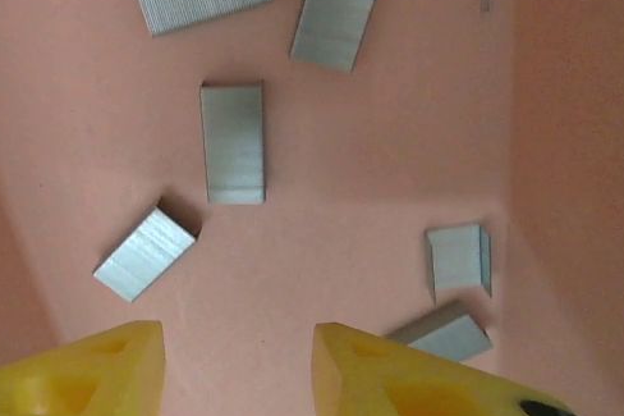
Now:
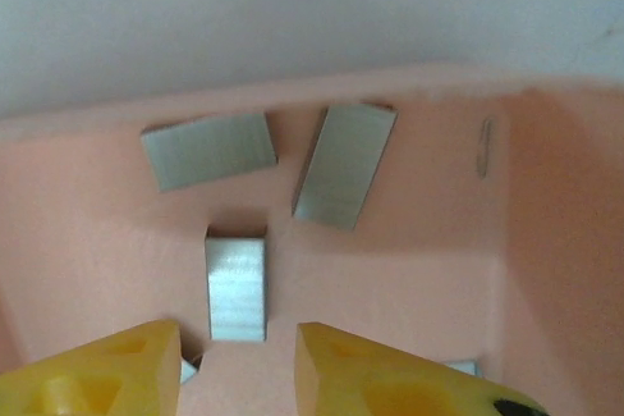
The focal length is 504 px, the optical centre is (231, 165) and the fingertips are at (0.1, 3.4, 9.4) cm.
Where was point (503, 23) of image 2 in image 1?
out of view
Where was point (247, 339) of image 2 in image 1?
[246, 203]
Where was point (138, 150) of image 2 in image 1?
out of view
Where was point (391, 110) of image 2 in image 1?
out of view
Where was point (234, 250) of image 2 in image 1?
[231, 102]
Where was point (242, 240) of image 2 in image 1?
[239, 89]
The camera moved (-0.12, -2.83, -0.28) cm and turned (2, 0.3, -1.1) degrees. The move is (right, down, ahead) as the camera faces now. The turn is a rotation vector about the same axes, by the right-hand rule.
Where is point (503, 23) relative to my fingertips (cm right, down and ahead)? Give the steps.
Same point in image 1: out of view, so can't triangulate
Depth ~ 8.9 cm
Right of the camera = (x - centre x) * depth / focal length = (503 - 231) * 8.9 / 504 = 4.8 cm
Down from the camera = (y - centre y) * depth / focal length = (23 - 165) * 8.9 / 504 = -2.5 cm
Offset = (right, down, depth) - fingertips = (4.8, -2.5, 8.9) - (0.1, 3.4, 9.4) = (4.7, -5.9, -0.5) cm
Between the fingers? no
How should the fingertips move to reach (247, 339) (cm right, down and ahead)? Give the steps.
Same point in image 1: (246, 203)
Lens distortion: small
With the camera's turn undone = (246, 203) rotated by (-2, -0.3, 1.1) degrees = (242, 221)
Disparity in y = 221 - 339 = -118 px
Pixels from centre = 221 - 165 = 56 px
Depth = (focal length * move down - pixels from centre * move ahead) / disparity = (504 * (-2.83) - 56 * (-0.28)) / (-118) = (-1426.32 - (-15.68)) / (-118) = -1410.64 / (-118) = 12.0 cm
Right of the camera = (x - centre x) * depth / focal length = (247 - 231) * 12.0 / 504 = 0.4 cm
Down from the camera = (y - centre y) * depth / focal length = (339 - 165) * 12.0 / 504 = 4.1 cm
Offset = (right, down, depth) - fingertips = (0.4, 4.1, 12.0) - (0.1, 3.4, 9.4) = (0.3, 0.7, 2.6) cm
Between the fingers? no
